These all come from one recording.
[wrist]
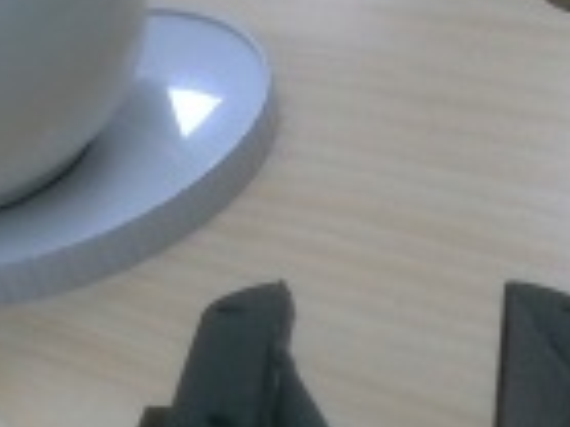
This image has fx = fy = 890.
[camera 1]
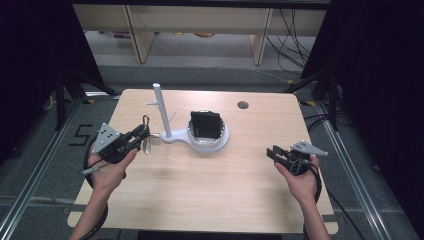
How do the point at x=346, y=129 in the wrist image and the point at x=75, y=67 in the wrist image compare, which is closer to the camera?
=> point at x=75, y=67 in the wrist image
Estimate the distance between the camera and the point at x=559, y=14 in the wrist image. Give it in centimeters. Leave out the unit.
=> 34.7
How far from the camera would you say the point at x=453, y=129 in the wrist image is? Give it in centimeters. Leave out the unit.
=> 29.4
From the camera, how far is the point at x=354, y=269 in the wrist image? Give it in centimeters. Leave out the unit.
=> 24.5
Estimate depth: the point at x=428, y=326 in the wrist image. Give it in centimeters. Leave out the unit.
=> 22.1
